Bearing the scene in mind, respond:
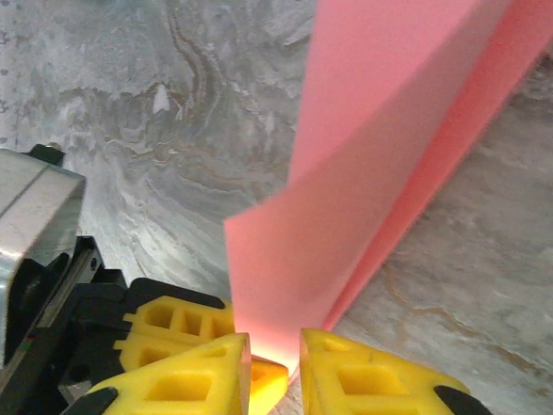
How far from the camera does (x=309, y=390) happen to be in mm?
76

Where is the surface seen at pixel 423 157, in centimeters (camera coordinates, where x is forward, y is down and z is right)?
(11.0, -1.5, 4.4)

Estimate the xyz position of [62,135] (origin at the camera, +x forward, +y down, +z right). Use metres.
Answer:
(0.398, -0.079, -0.235)

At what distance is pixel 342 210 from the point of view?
0.129 m

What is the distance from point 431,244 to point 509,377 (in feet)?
0.127

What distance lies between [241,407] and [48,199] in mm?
68

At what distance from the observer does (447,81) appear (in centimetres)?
10.4

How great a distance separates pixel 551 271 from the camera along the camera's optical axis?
0.088 meters

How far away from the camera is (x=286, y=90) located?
151mm

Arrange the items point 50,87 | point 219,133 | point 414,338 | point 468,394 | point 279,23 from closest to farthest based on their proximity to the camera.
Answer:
point 468,394
point 414,338
point 279,23
point 219,133
point 50,87

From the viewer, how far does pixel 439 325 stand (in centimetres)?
10.7

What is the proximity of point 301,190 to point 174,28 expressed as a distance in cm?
14.4

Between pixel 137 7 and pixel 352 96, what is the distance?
0.207 m

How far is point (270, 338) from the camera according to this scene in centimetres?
14.3

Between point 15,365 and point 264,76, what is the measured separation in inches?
5.50

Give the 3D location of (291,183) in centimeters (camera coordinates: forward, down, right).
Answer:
(14.9, -1.0, 0.6)

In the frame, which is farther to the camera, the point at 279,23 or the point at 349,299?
the point at 279,23

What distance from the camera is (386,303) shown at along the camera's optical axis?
0.391 feet

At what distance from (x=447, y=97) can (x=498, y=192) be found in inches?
1.19

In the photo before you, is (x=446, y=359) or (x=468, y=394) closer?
(x=468, y=394)

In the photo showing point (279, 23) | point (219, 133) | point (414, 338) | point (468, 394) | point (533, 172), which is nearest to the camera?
point (468, 394)

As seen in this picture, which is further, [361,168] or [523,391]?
[361,168]

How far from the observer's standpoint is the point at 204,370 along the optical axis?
0.071m
